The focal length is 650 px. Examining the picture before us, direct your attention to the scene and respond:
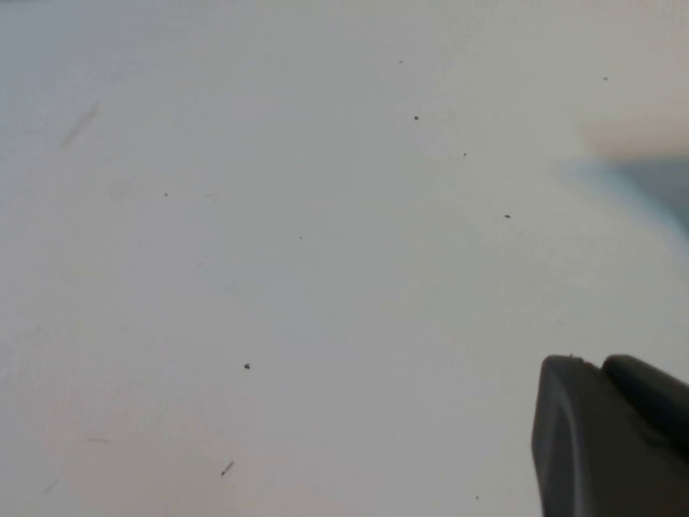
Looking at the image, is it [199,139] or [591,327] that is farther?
[199,139]

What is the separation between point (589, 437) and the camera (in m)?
0.07

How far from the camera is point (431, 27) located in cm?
49.6

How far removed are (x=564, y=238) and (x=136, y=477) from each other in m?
0.22

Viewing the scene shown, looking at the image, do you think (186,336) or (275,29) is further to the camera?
(275,29)

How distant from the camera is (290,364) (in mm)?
281

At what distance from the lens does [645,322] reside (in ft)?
0.92

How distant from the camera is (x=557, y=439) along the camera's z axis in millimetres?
83

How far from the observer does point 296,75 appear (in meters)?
0.45

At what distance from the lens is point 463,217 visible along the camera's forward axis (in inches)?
13.38

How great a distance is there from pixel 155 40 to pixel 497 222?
0.30 metres

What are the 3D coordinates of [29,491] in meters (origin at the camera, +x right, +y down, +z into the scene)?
(-0.118, 0.086, 0.250)

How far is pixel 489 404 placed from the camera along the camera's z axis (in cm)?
25.8

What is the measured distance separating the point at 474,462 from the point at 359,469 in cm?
4.3

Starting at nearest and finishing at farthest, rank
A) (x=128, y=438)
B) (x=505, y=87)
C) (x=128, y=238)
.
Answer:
(x=128, y=438) < (x=128, y=238) < (x=505, y=87)

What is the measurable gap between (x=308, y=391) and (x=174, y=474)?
6.1 cm

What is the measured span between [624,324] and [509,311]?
1.86 inches

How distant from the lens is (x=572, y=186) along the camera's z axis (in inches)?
13.76

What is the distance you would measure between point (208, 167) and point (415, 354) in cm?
17.8

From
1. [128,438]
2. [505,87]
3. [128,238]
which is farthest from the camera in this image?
[505,87]

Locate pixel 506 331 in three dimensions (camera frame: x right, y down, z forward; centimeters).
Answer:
(7.2, 2.8, 28.4)

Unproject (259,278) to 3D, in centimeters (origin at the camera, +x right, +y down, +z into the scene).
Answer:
(-3.9, 0.6, 31.9)

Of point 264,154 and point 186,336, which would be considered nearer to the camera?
point 186,336
